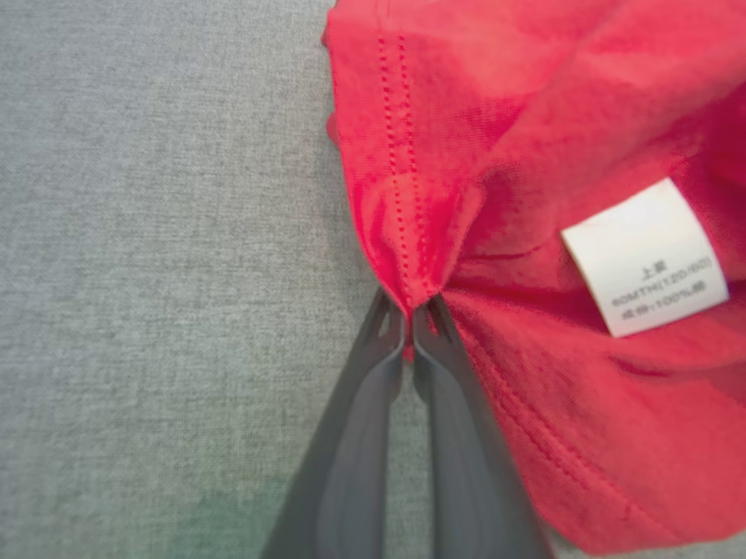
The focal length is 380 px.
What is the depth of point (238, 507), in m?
0.084
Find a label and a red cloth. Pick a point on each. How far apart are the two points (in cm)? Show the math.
Label: at (639, 245), depth ≈ 8.6 cm
Red cloth: at (667, 67), depth ≈ 7.6 cm
Difference in the image plane ≈ 3.6 cm
Depth difference = 8.6 - 7.6 = 1.0 cm
Distance = √(difference in the image plane² + depth difference²) = √(3.6² + 1.0²) = 3.7 cm
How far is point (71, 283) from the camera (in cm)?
9.7
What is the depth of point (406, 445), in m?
0.095
